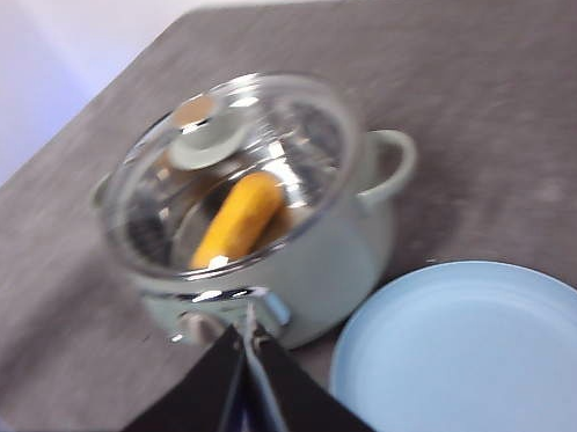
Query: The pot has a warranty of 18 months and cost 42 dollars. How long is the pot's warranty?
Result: The pot's warranty is 18 months.
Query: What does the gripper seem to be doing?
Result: Reaching toward or handling the pot
Query: Give me the range from the camera to the thing near x=255, y=225. Round it. Write numbers in words.
Result: Nineteen inches.
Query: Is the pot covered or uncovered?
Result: Covered
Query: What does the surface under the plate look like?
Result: A dark grey-brown surface
